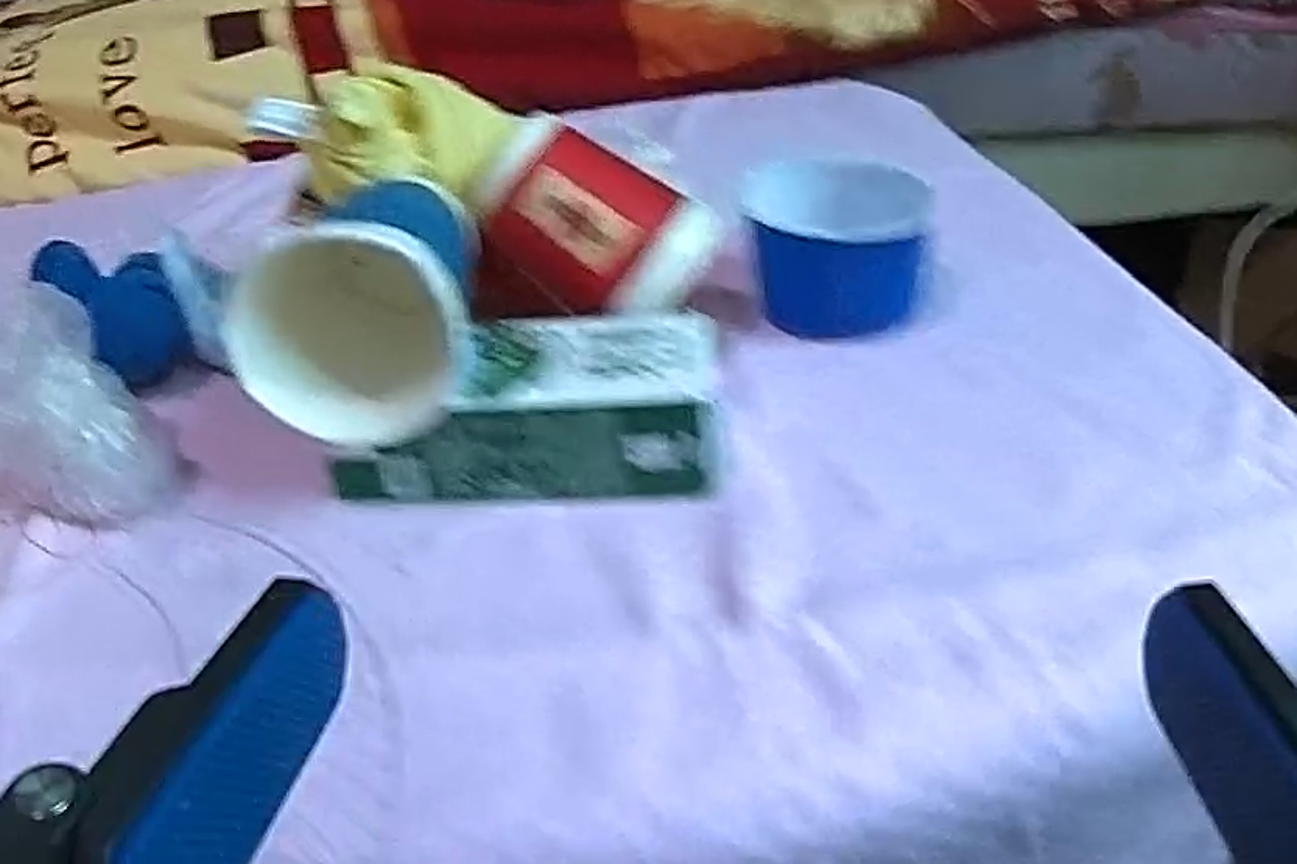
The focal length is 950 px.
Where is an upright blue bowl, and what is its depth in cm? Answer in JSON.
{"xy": [838, 242], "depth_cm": 35.2}
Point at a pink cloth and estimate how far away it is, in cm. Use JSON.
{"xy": [609, 657], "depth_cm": 24.4}
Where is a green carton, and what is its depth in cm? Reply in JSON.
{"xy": [547, 424], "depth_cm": 28.7}
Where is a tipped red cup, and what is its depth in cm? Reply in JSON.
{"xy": [594, 226], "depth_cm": 33.5}
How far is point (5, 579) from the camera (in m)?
0.254
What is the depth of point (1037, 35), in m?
0.763
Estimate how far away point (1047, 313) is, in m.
0.389
